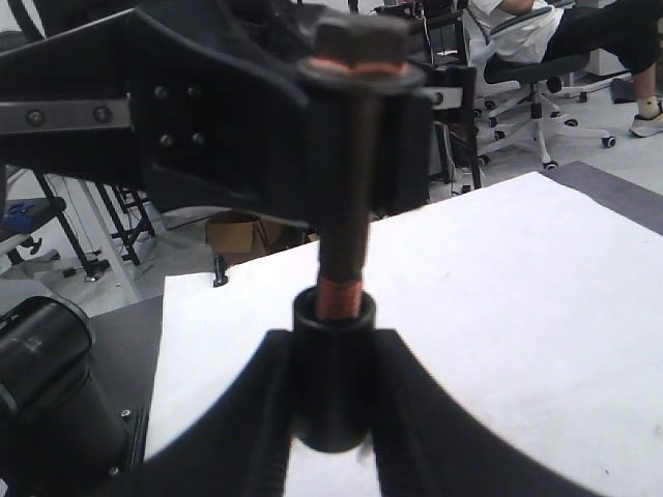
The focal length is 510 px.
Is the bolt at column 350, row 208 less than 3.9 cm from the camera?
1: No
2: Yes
1
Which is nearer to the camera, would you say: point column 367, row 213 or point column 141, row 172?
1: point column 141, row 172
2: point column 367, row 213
2
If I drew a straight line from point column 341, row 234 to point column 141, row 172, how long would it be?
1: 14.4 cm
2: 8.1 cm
2
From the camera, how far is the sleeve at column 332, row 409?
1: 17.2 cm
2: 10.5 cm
2
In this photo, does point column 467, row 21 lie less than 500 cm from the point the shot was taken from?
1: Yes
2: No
1
